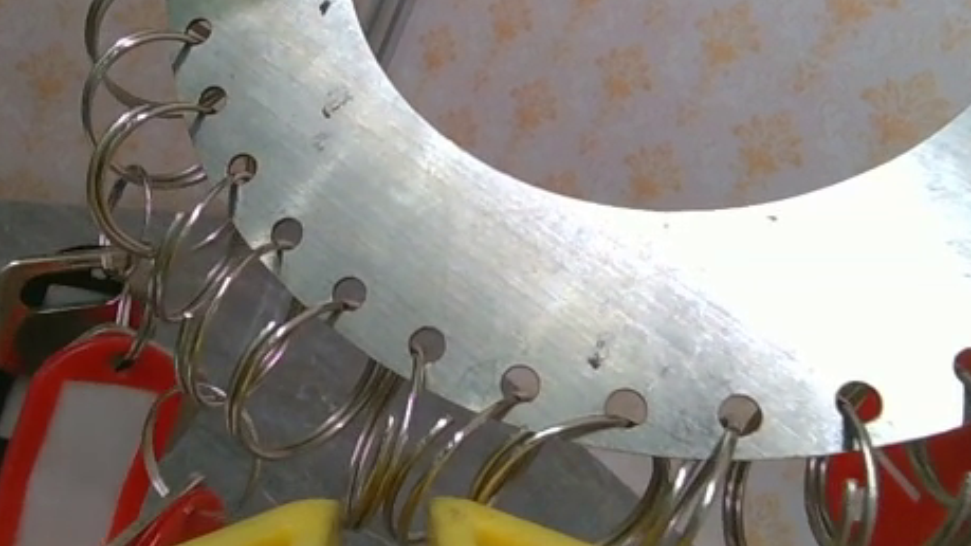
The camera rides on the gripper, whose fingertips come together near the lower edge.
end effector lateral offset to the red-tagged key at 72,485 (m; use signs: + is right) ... -0.049
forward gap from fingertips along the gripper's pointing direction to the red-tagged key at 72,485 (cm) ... 2.9
